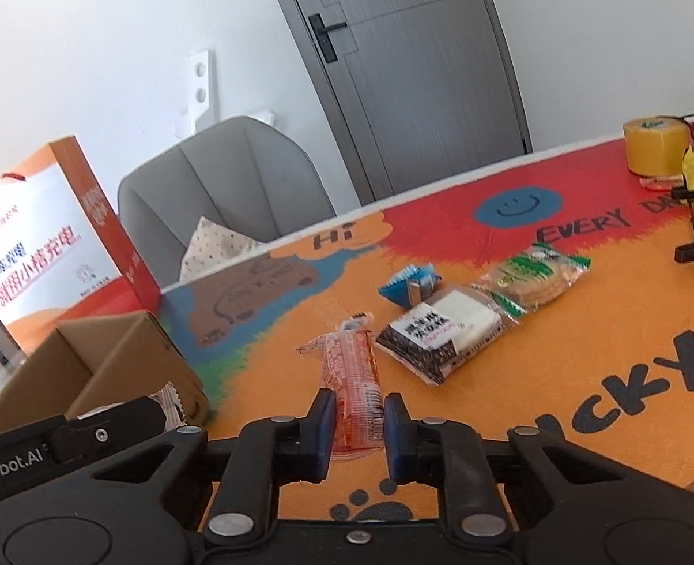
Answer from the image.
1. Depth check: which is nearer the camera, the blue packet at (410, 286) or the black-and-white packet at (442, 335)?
the black-and-white packet
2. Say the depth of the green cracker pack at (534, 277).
278 millimetres
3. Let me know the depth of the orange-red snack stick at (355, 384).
139 millimetres
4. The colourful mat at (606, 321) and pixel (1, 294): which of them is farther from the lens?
pixel (1, 294)
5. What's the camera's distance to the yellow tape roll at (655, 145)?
345 millimetres
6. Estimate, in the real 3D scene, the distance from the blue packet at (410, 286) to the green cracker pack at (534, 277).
91 millimetres
